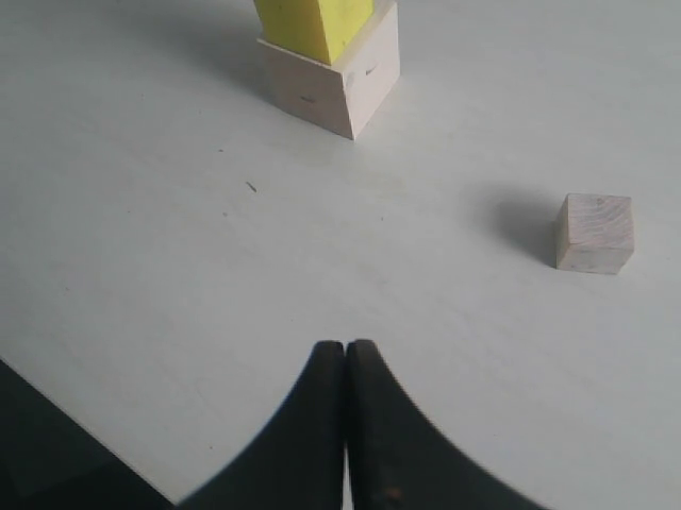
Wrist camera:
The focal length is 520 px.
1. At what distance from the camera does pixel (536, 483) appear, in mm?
Roughly 313 mm
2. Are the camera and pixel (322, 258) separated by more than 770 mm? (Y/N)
N
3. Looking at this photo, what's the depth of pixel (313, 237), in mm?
Roughly 413 mm
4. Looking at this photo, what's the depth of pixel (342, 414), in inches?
Roughly 3.8 in
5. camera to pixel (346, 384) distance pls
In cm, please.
Roughly 9.8 cm
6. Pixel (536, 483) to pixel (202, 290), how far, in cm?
Roughly 26.2 cm
